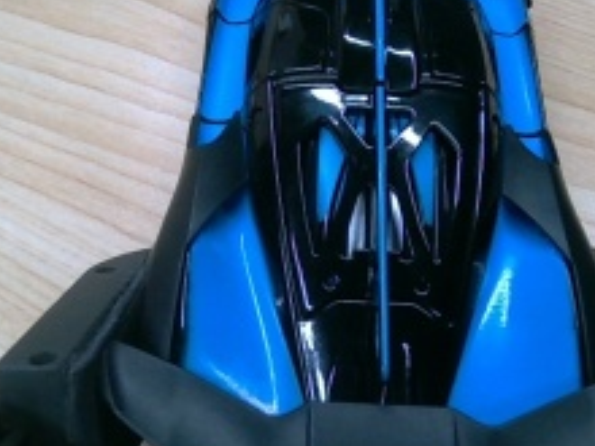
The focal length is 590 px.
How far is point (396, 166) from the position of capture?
0.078 m

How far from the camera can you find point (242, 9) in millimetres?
104

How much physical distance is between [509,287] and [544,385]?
0.013 m

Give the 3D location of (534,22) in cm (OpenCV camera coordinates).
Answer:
(6.1, -5.1, 15.0)

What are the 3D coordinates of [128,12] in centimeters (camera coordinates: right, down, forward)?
(-4.4, -5.5, 15.5)

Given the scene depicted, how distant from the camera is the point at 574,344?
0.070 meters

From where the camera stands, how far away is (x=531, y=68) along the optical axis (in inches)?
3.78

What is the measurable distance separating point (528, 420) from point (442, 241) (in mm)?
24

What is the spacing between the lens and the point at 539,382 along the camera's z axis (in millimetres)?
67

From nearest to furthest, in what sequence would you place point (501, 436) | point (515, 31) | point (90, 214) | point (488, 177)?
point (501, 436)
point (488, 177)
point (515, 31)
point (90, 214)

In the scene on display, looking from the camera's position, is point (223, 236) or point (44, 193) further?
point (44, 193)

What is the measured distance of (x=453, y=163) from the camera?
79 millimetres

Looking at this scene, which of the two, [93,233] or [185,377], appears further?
[93,233]

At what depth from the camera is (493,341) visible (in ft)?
0.228

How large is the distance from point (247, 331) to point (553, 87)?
0.105 metres

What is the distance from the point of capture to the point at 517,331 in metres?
0.070

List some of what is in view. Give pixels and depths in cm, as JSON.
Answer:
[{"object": "blue car", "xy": [377, 190], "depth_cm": 7.6}]
